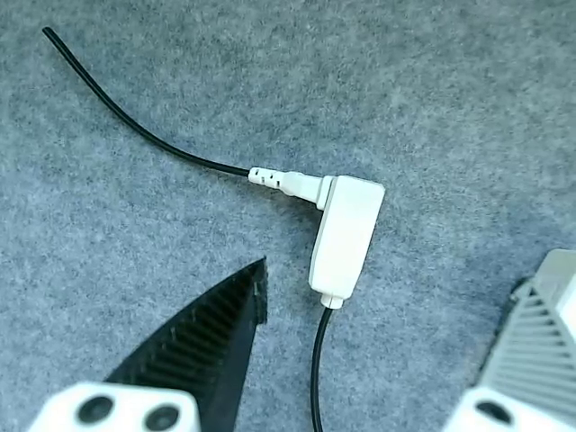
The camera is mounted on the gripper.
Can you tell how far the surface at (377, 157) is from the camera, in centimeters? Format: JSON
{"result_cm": 18.3}
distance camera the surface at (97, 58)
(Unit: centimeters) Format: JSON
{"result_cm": 20.5}
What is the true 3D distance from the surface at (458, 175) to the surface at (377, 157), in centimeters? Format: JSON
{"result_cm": 3.5}
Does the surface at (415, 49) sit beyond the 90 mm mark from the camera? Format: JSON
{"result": true}
